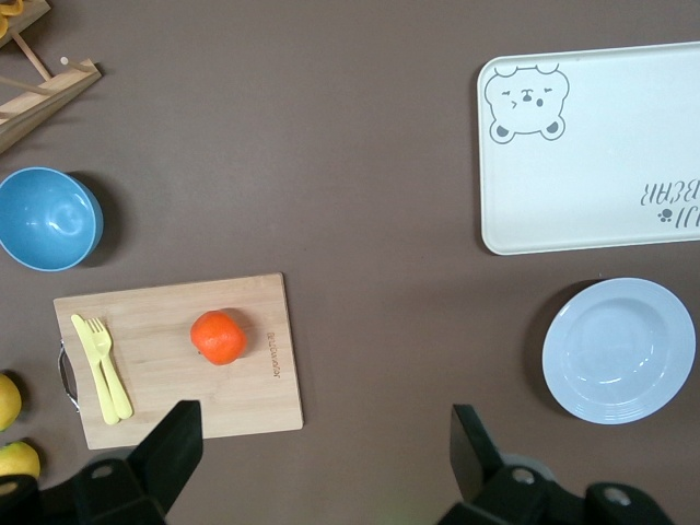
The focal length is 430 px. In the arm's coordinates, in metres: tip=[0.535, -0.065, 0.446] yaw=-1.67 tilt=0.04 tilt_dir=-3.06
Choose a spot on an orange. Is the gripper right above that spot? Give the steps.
Orange: pixel (220, 339)
Spot straight below the gripper: (344, 272)
Error right in the image ≈ -0.161 m
Error up in the image ≈ -0.073 m
Image right, in the arm's axes = (cos(yaw), sin(yaw)) = (cos(-1.67), sin(-1.67)) = (-0.099, -0.995)
Image up, in the arm's axes = (-sin(yaw), cos(yaw)) = (0.995, -0.099)
Move = error right · image right + error up · image up = -0.161 · (-0.099, -0.995) + (-0.073) · (0.995, -0.099) = (-0.057, 0.167) m
Goal = tip + move = (0.535, -0.065) + (-0.057, 0.167) = (0.478, 0.102) m
Distance to move = √((-0.057)² + 0.167²) = 0.176 m
Lined up (within 0.02 m)? 0.176 ≥ 0.02, so no
